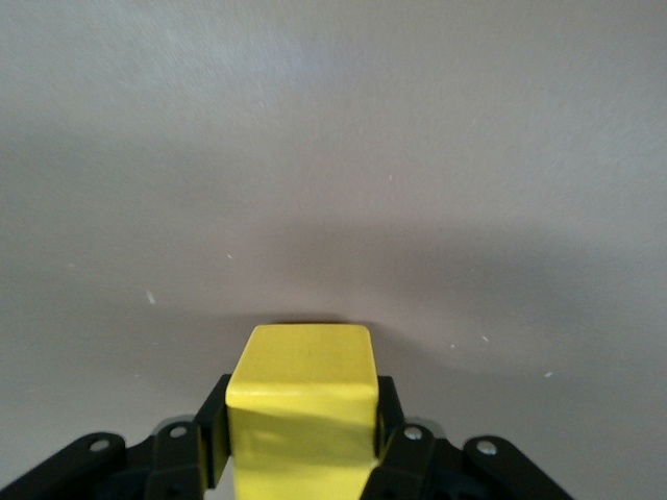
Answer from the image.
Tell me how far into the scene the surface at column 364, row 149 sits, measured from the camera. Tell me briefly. About 168mm.
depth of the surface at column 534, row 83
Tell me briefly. Estimated at 160mm.
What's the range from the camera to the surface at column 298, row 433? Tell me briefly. 133mm.
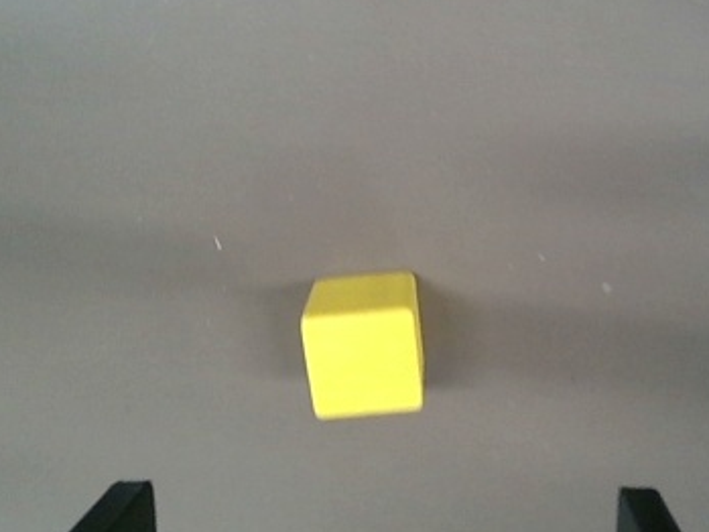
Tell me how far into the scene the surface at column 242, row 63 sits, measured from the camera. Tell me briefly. About 361mm.
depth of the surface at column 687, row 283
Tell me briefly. Estimated at 374mm.
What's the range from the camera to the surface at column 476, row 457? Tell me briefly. 423mm.
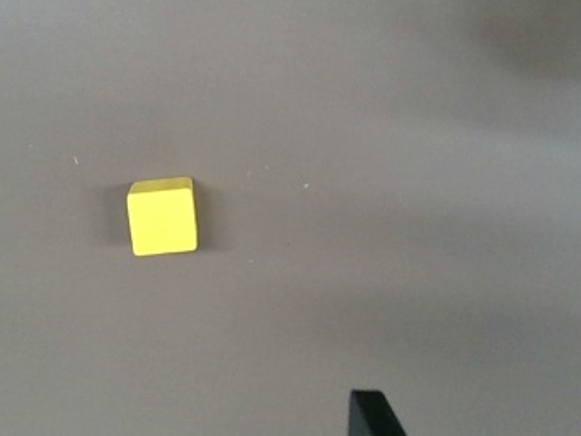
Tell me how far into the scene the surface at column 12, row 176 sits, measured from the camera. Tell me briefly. About 526mm.
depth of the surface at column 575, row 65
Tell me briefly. Estimated at 550mm.
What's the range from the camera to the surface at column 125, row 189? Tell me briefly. 540mm.
